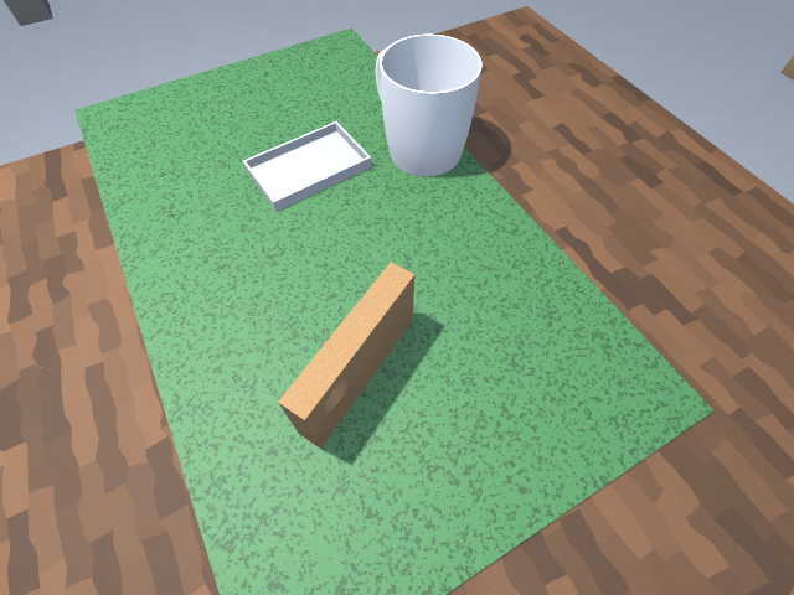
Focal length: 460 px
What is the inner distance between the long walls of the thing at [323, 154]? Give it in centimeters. 6.2
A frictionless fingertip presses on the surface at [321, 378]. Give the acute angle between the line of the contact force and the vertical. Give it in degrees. 0
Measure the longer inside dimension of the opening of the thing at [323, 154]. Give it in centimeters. 10.1
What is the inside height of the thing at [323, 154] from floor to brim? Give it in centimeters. 1.0
